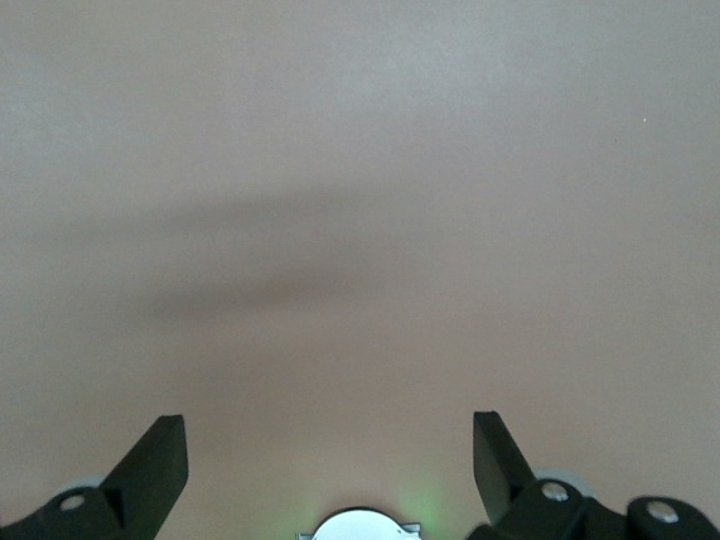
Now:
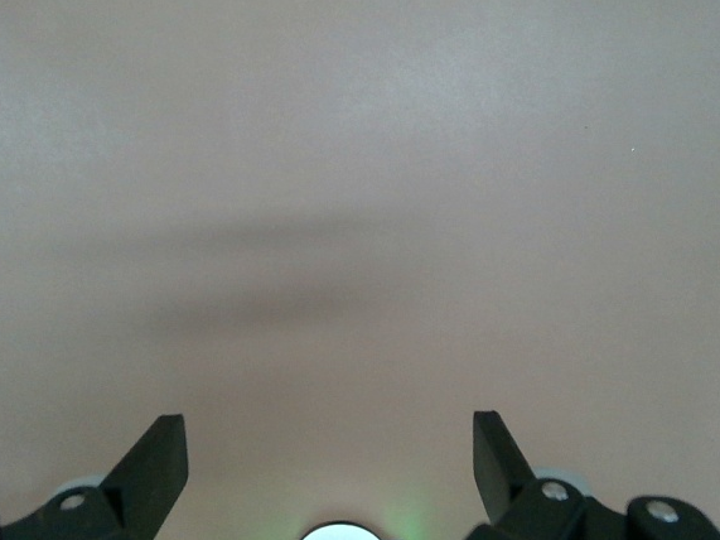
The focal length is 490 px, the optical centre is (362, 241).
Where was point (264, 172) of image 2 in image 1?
[263, 158]
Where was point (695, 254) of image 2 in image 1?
[708, 225]
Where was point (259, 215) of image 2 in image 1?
[260, 203]
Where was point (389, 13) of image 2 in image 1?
out of view
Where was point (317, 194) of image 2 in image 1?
[319, 179]
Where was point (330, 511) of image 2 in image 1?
[346, 497]
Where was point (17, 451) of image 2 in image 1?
[23, 453]
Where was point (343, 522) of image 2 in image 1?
[359, 508]
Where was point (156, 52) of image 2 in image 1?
[143, 35]
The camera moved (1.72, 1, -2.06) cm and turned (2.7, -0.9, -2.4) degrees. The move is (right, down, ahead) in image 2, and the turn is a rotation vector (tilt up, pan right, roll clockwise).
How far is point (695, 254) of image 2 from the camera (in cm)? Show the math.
Match in image 1: (708, 225)
Lens distortion: small
Corrected for the turn = (708, 225) rotated by (-2.7, 0.9, 2.4) degrees = (720, 263)
Disparity in x = 720 − 695 = 25 px
Pixels from centre = 720 − 362 = 358 px
Depth = (focal length × move right − pixels from centre × move ahead) / disparity = (490 × 1.72 − 358 × (-2.06)) / 25 = (842.8 − (-737.48)) / 25 = 1580.28 / 25 = 63.2 cm
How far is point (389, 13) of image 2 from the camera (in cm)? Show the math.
Match in image 1: out of view, so can't triangulate
Depth by eye ≈ 57.8 cm
